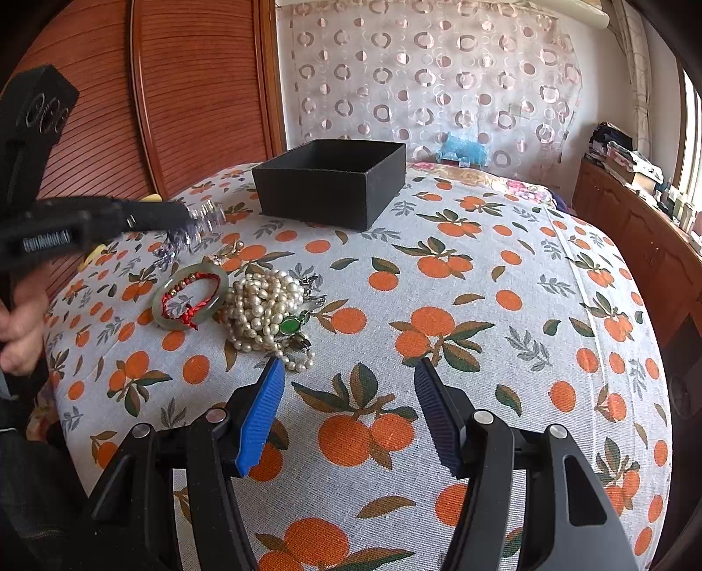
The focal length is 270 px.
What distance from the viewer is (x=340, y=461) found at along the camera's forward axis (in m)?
0.108

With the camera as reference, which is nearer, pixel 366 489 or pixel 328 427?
pixel 366 489

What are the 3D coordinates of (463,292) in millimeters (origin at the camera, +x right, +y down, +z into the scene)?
(81, -3, 180)

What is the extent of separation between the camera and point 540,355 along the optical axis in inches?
5.35

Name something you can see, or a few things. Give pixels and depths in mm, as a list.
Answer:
- black box (334, 185): 221 mm

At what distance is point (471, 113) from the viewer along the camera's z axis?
151.4 cm

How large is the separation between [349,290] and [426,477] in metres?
0.128

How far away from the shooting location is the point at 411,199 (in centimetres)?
29.2

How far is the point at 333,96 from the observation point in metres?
1.755

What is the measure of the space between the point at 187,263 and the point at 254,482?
212mm

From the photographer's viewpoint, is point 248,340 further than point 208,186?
No

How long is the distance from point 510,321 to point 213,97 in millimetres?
1277

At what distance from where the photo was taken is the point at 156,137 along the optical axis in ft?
2.141

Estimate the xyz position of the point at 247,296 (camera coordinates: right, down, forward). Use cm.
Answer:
(-6.5, 0.0, 16.5)

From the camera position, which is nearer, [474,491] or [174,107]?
[474,491]

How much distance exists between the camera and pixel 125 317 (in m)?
0.182

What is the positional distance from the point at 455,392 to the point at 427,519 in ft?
0.202

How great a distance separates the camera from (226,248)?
0.792 feet
